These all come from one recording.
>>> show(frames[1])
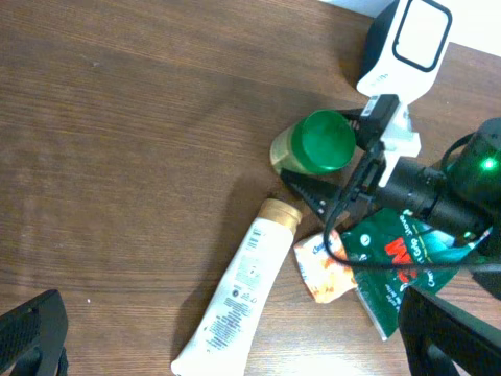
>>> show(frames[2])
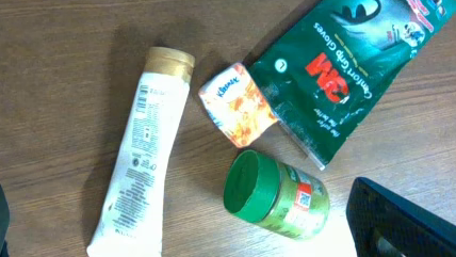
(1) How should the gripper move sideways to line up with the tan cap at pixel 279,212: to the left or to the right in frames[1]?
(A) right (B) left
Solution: A
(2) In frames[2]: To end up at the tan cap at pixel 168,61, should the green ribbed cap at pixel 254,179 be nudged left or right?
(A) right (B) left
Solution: B
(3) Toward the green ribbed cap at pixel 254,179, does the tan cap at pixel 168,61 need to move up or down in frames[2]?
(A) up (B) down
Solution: B
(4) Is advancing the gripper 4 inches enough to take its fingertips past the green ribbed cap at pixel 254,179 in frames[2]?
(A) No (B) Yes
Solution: A
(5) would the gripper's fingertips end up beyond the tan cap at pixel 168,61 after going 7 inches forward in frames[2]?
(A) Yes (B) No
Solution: B
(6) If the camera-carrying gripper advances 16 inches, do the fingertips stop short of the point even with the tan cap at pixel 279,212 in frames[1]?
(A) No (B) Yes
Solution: A
